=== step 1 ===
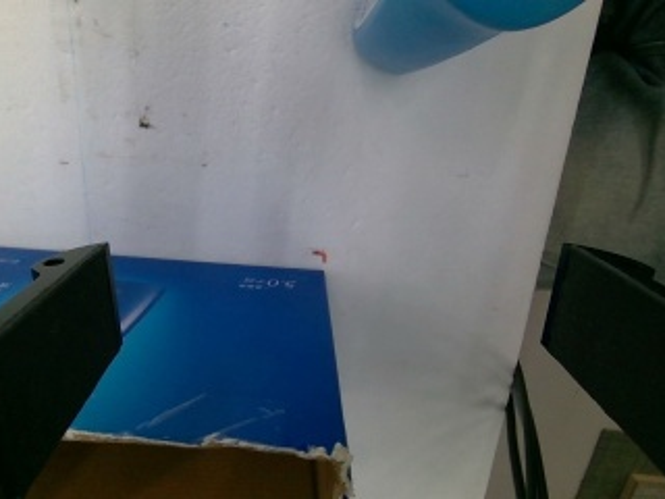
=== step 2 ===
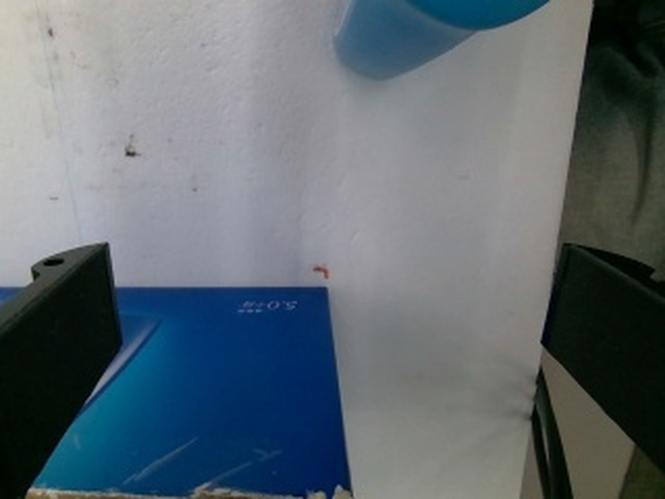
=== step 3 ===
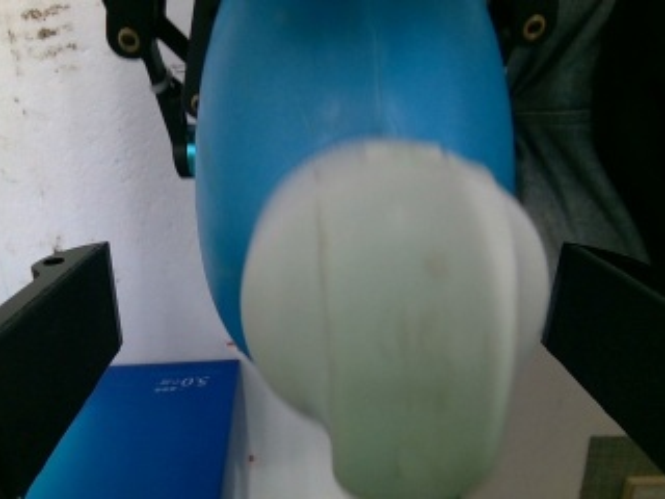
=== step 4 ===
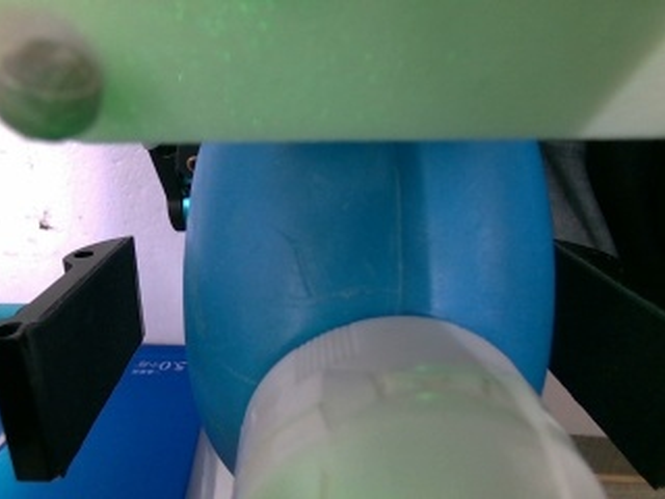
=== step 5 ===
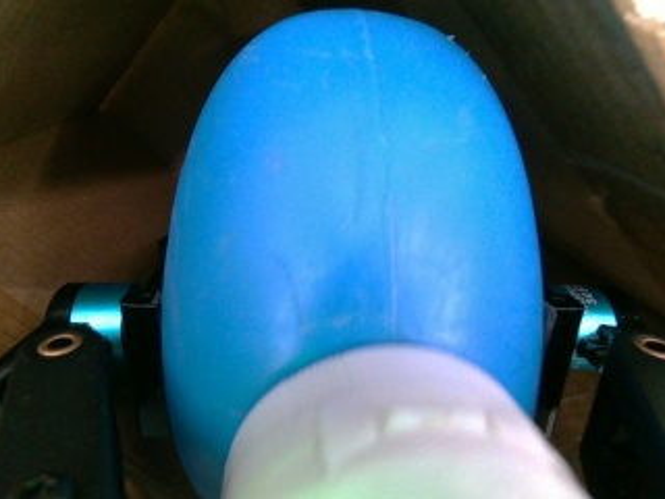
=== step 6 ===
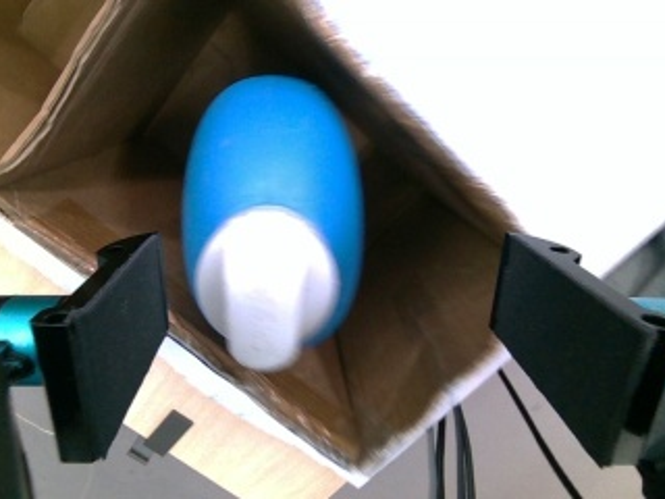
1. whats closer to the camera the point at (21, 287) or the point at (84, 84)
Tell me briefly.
The point at (84, 84) sits closer.
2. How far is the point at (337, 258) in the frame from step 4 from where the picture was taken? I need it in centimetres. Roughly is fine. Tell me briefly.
Roughly 7cm from the viewpoint.
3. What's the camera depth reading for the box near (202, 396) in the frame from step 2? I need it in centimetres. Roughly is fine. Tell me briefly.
Close to 18cm.
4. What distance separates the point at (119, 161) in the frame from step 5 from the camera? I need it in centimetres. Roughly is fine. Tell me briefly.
Depth: 17cm.
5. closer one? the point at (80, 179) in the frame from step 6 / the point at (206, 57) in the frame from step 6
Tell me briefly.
The point at (80, 179) in the frame from step 6.
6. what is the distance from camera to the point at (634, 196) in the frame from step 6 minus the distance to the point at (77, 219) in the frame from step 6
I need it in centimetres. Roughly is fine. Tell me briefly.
By about 17cm.
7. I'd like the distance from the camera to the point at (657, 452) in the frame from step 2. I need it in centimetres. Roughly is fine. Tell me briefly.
Roughly 8cm from the viewpoint.
